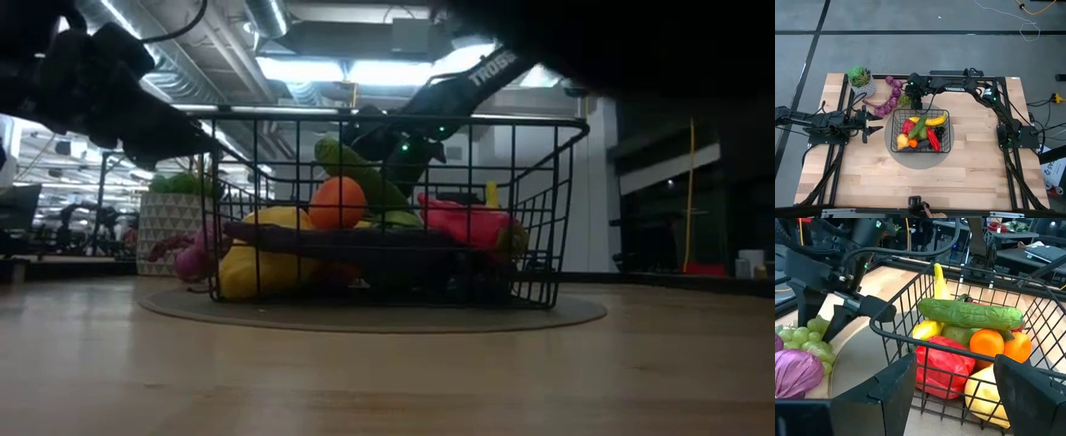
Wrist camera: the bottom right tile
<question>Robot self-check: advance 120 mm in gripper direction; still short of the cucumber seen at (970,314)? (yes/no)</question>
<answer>Yes.</answer>
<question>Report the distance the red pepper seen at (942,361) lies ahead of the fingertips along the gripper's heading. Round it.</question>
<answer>I'd say 0.11 m.</answer>
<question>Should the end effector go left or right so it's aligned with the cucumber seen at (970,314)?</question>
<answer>Right, judging by the image.</answer>
